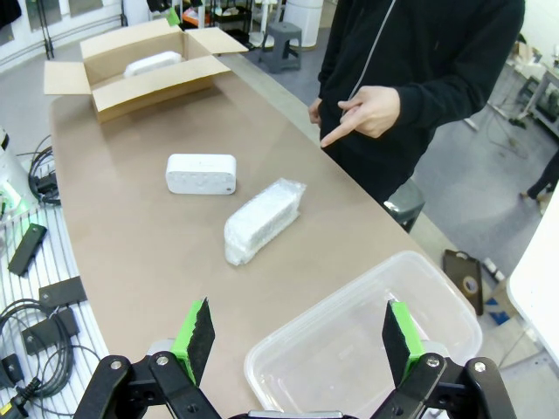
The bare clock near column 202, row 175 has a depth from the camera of 58.1cm.
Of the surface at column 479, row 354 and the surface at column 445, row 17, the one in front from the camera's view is the surface at column 445, row 17.
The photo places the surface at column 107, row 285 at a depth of 48.8cm.
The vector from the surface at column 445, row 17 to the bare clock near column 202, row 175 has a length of 58.8cm.
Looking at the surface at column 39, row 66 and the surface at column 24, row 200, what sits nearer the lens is the surface at column 24, row 200.
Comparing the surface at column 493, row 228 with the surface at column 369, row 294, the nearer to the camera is the surface at column 369, row 294.
